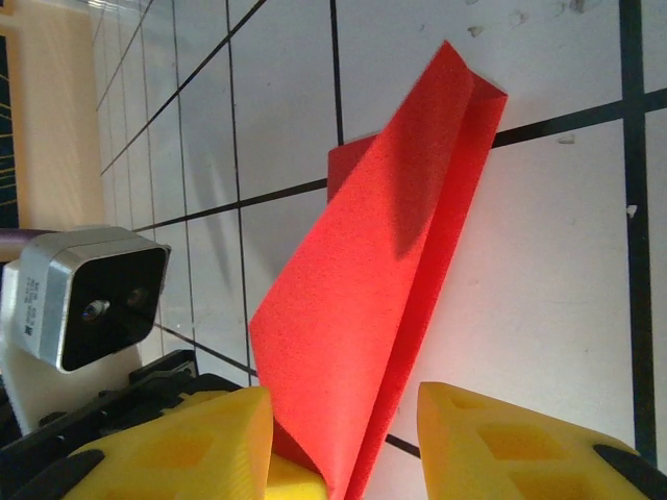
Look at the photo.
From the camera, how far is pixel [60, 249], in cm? 13.0 centimetres.
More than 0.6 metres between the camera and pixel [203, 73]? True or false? False.
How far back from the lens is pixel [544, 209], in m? 0.103 metres.
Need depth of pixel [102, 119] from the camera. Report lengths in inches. 23.8 inches.
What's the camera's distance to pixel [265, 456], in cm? 8.8 centimetres.
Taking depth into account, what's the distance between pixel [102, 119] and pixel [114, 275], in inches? 22.5 inches.
